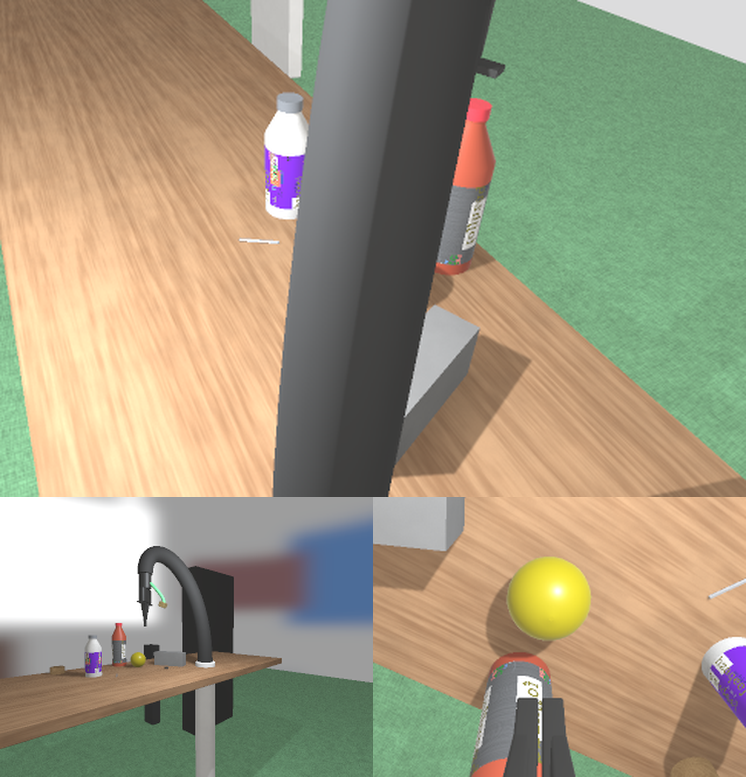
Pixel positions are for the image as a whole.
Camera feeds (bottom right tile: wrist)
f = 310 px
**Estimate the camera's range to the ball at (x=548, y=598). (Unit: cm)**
Somewhere near 21.6 centimeters.

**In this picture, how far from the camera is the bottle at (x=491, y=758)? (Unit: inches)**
8.6 inches from the camera.

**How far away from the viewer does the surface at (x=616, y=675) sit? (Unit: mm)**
The surface at (x=616, y=675) sits about 340 millimeters away.

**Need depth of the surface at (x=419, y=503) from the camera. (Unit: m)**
The surface at (x=419, y=503) sits about 0.175 meters away.

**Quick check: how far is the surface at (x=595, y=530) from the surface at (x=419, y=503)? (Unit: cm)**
14.1 centimeters

